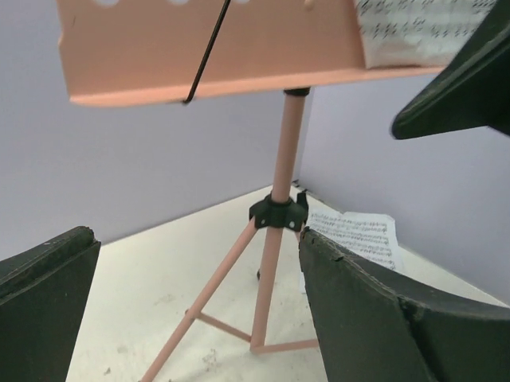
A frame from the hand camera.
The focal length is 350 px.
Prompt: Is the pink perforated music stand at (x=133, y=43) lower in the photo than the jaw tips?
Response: No

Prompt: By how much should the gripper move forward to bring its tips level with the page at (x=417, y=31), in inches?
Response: 7.5 in

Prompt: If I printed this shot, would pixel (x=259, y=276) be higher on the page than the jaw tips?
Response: No

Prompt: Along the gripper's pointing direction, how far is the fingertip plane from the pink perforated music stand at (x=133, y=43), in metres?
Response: 0.120 m

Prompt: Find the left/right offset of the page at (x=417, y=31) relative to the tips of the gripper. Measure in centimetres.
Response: 16.8 cm to the right

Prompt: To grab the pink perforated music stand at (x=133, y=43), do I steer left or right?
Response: Left

